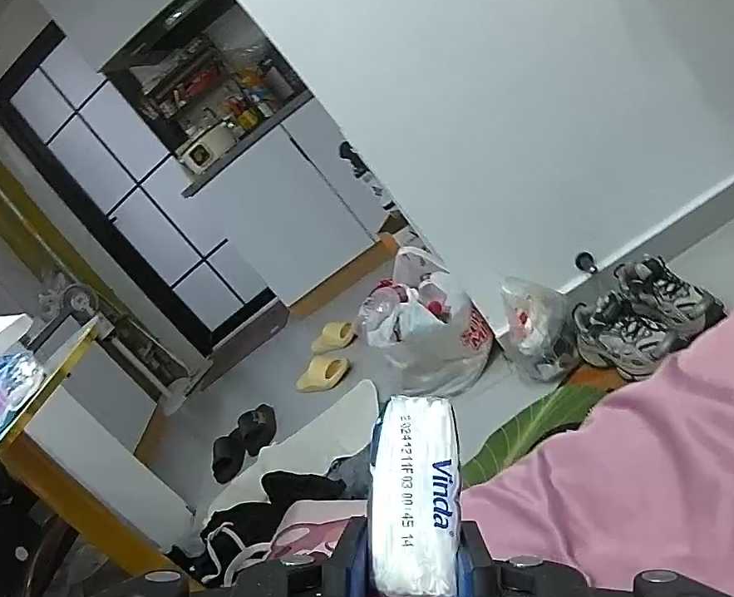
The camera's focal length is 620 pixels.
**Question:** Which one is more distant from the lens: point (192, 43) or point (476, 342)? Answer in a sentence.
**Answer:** Point (192, 43) is deeper.

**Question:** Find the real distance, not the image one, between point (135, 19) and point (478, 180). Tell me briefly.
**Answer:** About 1.82 m.

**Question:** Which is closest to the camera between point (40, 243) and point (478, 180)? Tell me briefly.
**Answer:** point (478, 180)

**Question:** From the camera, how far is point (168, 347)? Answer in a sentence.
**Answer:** It's roughly 3.16 m from the lens.

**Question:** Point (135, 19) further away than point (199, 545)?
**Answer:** Yes

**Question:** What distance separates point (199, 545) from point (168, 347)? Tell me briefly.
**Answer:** Around 1.92 m, point to point.

